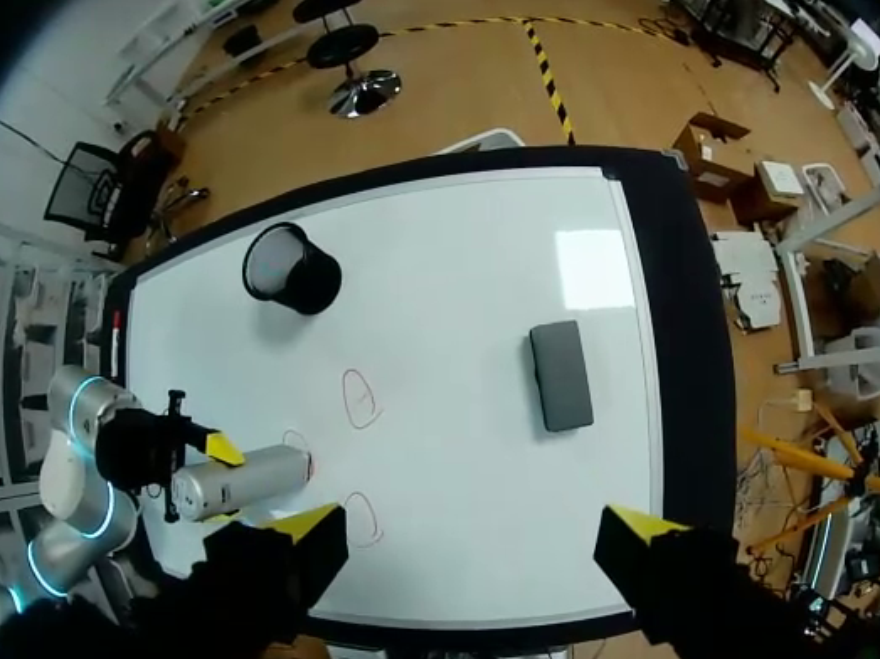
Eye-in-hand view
Prompt: Determine the length of the eraser. Answer in millimetres.
Response: about 109mm

Prompt: I'm wondering whether the eraser is less wide than 25mm.
Response: no

Prompt: Say how far the probe near (241,481) is from the eraser near (562,375). Answer in millimetres.
Response: about 331mm

